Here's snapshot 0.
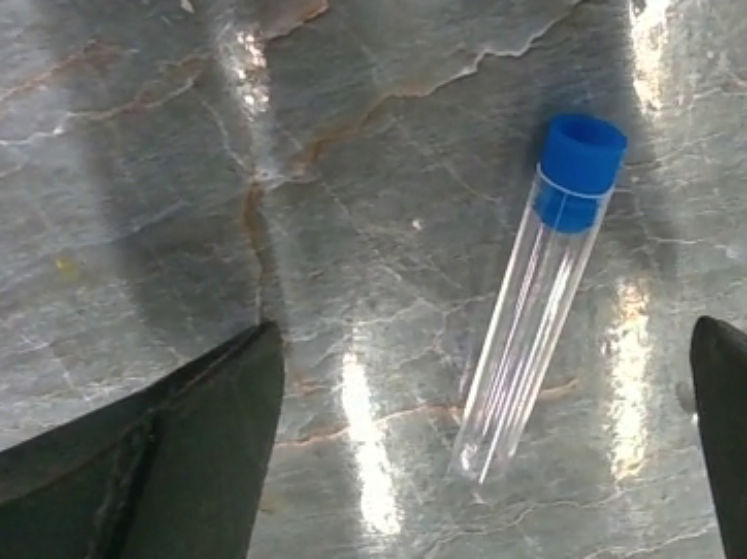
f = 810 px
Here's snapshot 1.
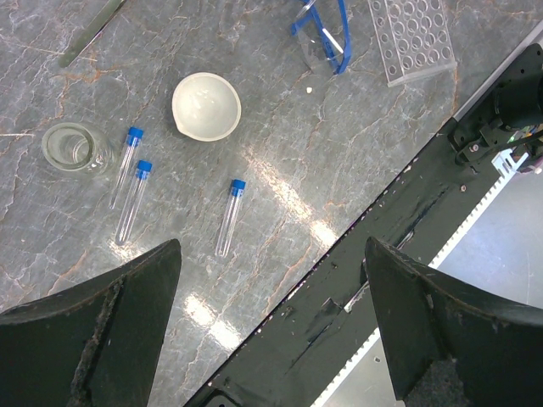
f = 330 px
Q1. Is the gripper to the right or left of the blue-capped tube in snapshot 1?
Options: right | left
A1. right

